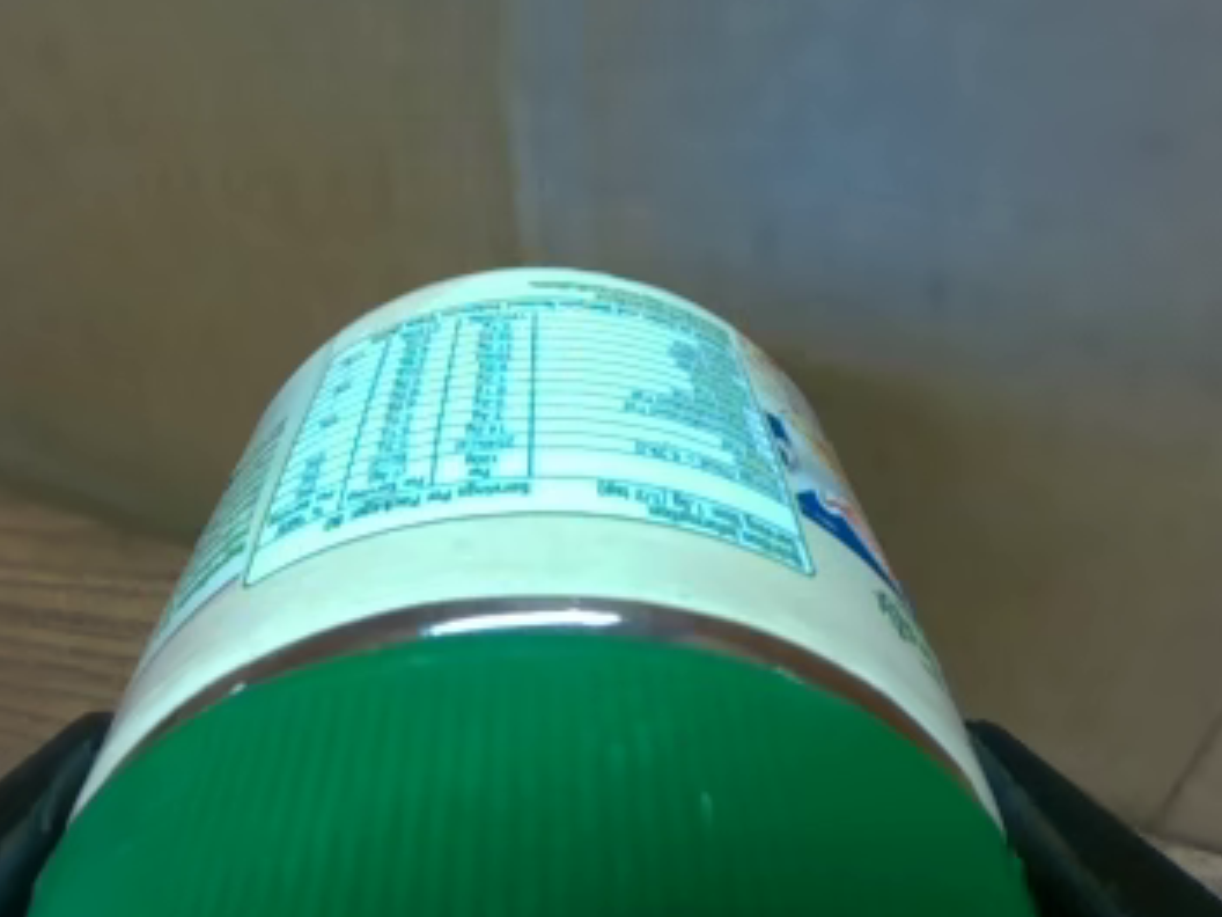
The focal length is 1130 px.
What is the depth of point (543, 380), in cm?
8.8
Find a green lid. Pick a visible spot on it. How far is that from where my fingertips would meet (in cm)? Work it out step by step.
Where the fingertips would meet: at (570, 779), depth ≈ 9.5 cm
Green lid: at (501, 811), depth ≈ 5.5 cm
Ahead = object depth − fingertip depth = 5.5 − 9.5 = -4.0 cm
Right of the fingertips ≈ -0.3 cm
Down from the fingertips ≈ -1.3 cm
Total distance = √(ahead² + right² + down²) = √((-4.0)² + (-0.3)² + (-1.3)²) = 4.2 cm
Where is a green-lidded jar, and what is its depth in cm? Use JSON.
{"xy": [539, 748], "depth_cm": 5.8}
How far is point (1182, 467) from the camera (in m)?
0.19
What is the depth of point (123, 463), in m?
0.33
